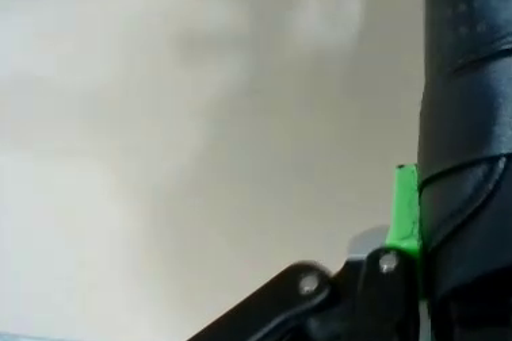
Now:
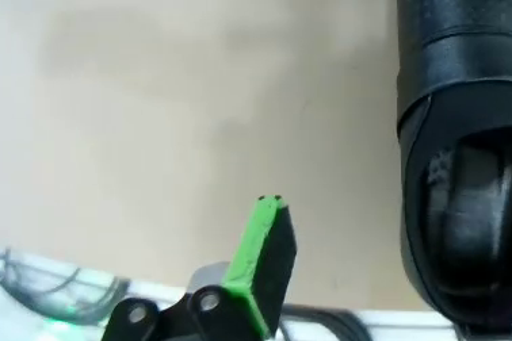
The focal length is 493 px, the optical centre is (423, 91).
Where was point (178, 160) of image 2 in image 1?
[109, 218]
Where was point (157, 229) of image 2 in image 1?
[108, 290]
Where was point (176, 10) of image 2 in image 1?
[72, 64]
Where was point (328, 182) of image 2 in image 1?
[261, 215]
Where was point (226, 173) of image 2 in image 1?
[158, 224]
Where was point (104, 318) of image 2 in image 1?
out of view
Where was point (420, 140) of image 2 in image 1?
moved
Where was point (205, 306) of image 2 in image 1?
on the gripper
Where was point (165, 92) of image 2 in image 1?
[81, 152]
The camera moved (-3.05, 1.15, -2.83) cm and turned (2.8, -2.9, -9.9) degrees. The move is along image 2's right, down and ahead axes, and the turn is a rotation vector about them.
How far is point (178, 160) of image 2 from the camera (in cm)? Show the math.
Match in image 1: (109, 218)
Lens distortion: too large to triangulate
Estimated depth ~ 26.5 cm
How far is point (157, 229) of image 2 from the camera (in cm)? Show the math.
Match in image 1: (108, 290)
Lens distortion: too large to triangulate
Estimated depth ~ 27.1 cm
